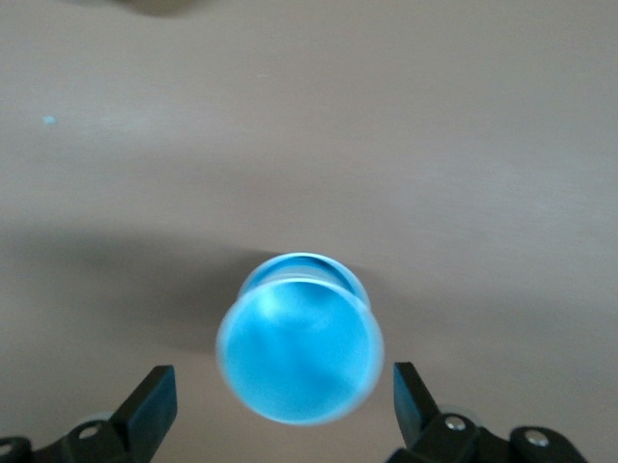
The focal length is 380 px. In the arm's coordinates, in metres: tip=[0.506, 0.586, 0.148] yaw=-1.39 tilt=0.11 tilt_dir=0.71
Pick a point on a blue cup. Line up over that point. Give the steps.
Blue cup: pixel (301, 347)
Where the gripper would land: (305, 307)
Gap right in the picture ≈ -0.002 m
Gap up in the picture ≈ -0.028 m
Picture right, in the arm's axes = (cos(yaw), sin(yaw)) = (cos(-1.39), sin(-1.39)) = (0.180, -0.984)
Picture up, in the arm's axes = (-sin(yaw), cos(yaw)) = (0.984, 0.180)
Move = gap right · picture right + gap up · picture up = -0.002 · (0.180, -0.984) + (-0.028) · (0.984, 0.180) = (-0.028, -0.003) m
Goal = tip + move = (0.506, 0.586) + (-0.028, -0.003) = (0.478, 0.583) m
Distance to move = √((-0.028)² + (-0.003)²) = 0.028 m
Lined up before moving (within 0.02 m)? 0.028 ≥ 0.02, so no
